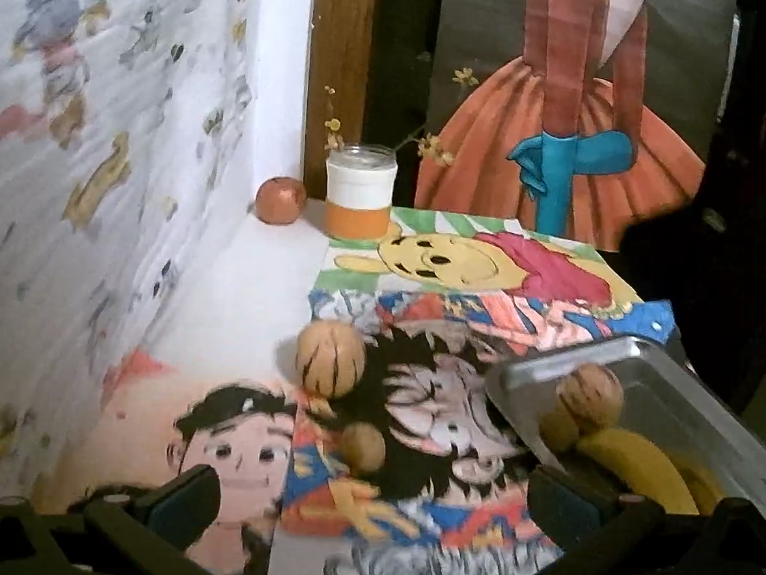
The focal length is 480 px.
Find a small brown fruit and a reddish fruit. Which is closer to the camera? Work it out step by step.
Small brown fruit: pixel (362, 446), depth ≈ 28.0 cm
Reddish fruit: pixel (279, 199), depth ≈ 57.0 cm
Compare the depths: 28.0 < 57.0
Answer: small brown fruit
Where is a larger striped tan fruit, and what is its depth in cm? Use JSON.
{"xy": [330, 359], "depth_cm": 32.3}
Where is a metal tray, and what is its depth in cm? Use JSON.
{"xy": [714, 417], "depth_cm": 34.2}
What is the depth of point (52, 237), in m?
0.182
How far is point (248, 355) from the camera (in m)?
0.375
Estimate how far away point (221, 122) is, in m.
0.374
